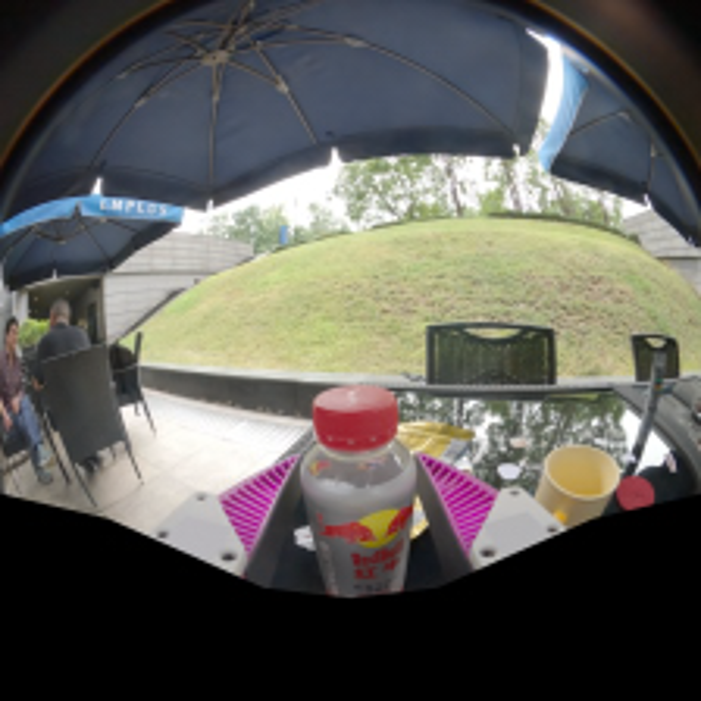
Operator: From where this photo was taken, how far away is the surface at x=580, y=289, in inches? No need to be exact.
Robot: 105 inches
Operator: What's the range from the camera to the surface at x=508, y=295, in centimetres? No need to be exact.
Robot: 296 centimetres
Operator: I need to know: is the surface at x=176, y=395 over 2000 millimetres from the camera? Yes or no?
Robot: Yes
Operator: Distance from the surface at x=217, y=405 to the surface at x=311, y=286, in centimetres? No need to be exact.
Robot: 234 centimetres
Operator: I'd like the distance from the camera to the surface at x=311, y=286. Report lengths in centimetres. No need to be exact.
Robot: 412 centimetres
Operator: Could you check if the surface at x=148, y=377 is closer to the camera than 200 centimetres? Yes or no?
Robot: No
